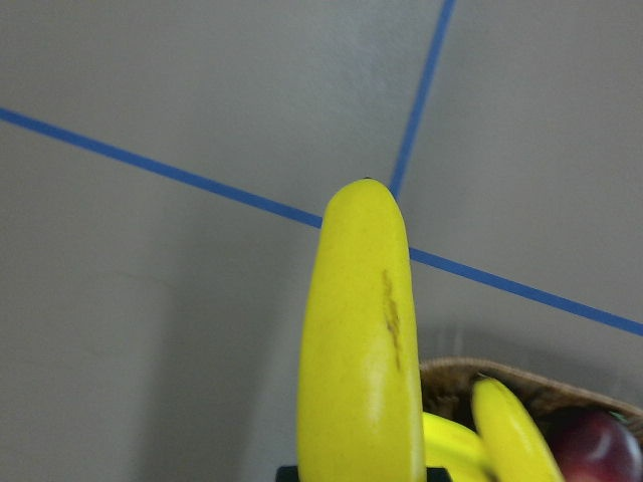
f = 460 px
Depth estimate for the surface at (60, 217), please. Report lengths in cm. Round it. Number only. 42
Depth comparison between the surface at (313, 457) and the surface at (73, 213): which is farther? surface at (73, 213)
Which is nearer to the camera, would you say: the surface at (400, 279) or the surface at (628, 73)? surface at (400, 279)
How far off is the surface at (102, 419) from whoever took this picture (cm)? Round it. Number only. 40
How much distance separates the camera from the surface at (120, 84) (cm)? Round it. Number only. 43
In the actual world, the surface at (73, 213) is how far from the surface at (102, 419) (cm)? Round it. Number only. 18
